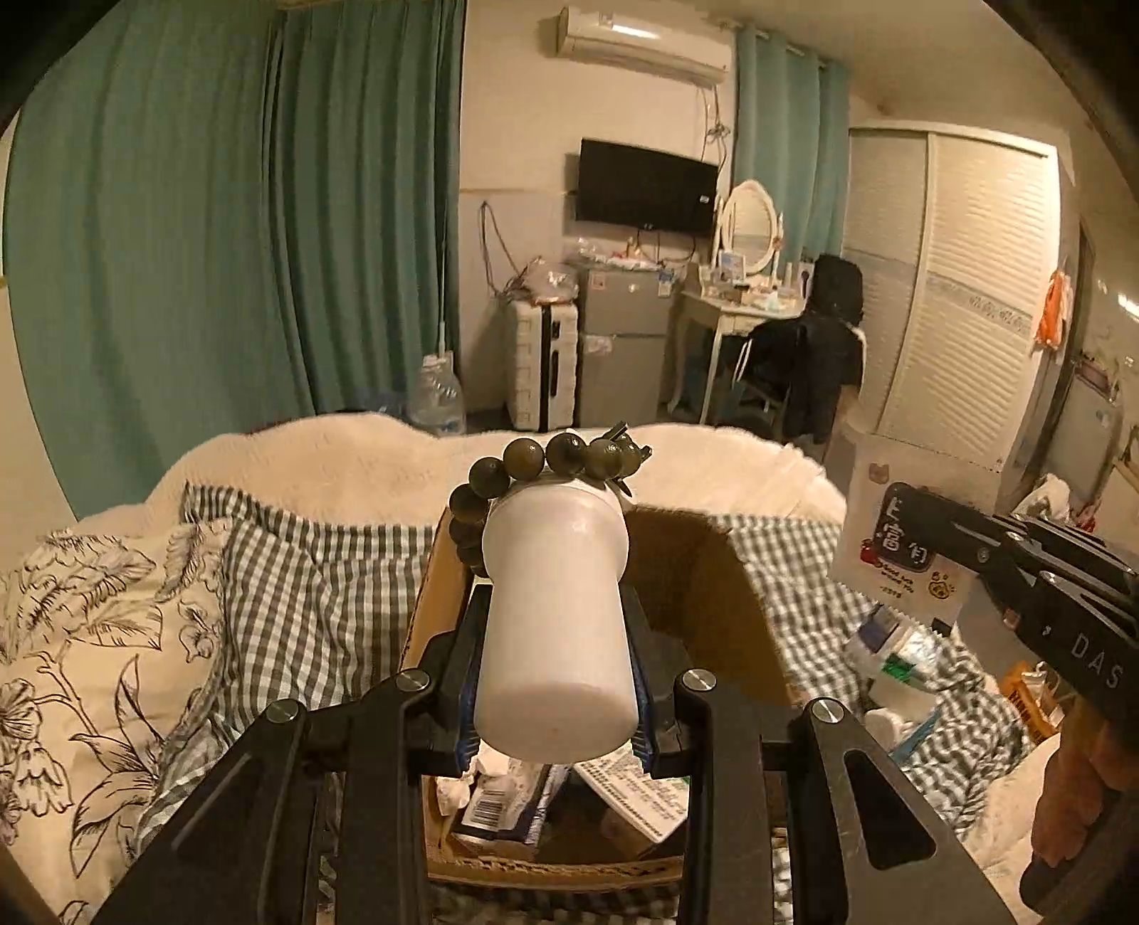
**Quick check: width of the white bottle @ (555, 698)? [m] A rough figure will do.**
Approx. 0.03 meters.

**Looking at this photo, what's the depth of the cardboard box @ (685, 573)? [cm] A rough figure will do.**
Approx. 38 centimeters.

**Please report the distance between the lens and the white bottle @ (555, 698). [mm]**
Approx. 69 millimeters.

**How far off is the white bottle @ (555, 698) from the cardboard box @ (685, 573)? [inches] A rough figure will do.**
Approx. 13 inches.

